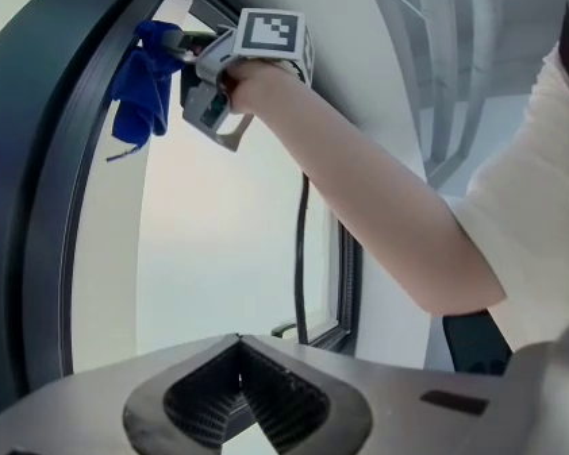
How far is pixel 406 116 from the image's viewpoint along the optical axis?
770 millimetres

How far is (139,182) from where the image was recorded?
0.743 feet

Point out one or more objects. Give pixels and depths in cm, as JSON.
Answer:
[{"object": "blue cloth", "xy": [142, 88], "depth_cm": 16.7}]

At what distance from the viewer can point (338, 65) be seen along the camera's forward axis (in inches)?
23.61

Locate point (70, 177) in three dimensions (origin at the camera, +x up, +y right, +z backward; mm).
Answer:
(43, -166, -105)

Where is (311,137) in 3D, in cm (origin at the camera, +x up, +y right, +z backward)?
(8.3, 2.7, -18.4)

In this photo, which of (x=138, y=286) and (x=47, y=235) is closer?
(x=47, y=235)

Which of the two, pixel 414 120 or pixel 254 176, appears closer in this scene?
pixel 254 176

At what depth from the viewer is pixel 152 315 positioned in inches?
8.91

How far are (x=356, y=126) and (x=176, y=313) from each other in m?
0.982

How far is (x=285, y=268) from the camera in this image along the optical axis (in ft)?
1.710

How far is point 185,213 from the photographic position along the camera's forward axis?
0.288 metres

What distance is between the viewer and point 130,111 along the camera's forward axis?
0.172 m

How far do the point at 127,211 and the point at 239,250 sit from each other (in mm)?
217

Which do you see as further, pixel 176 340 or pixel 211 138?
pixel 176 340

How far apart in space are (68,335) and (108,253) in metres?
0.108

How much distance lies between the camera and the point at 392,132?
0.793 m

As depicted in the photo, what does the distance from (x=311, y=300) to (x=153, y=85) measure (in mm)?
662
